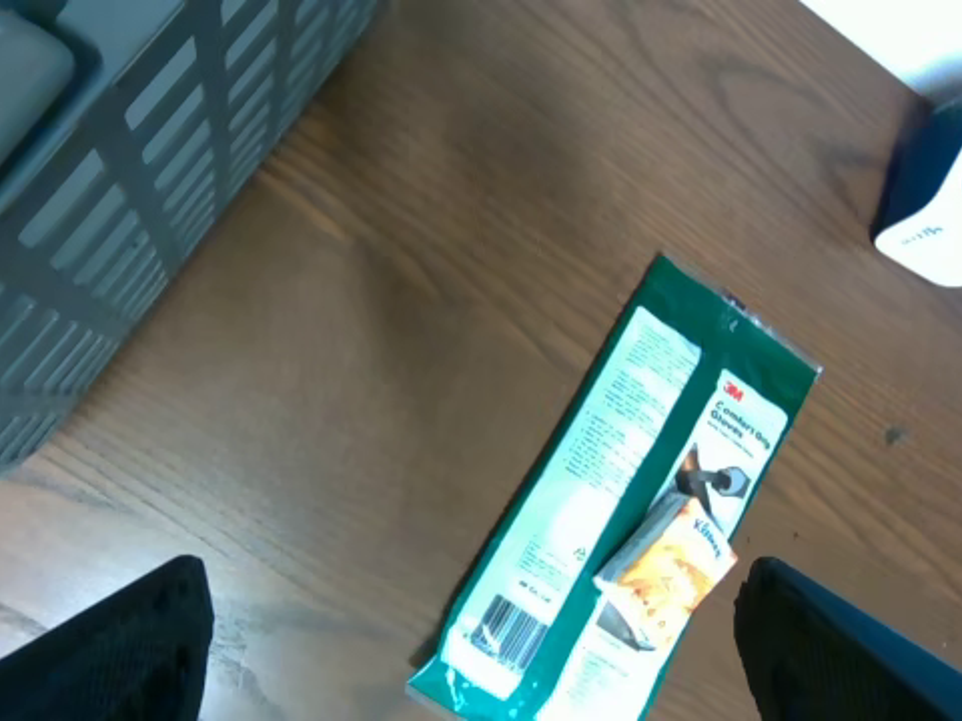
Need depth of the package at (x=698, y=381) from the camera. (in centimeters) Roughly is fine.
That's 41 centimeters.

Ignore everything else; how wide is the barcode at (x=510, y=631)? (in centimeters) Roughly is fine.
Around 4 centimeters across.

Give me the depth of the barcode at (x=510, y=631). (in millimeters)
It's 360 millimeters away.

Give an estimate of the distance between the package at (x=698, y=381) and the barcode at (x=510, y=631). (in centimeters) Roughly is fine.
About 19 centimeters.

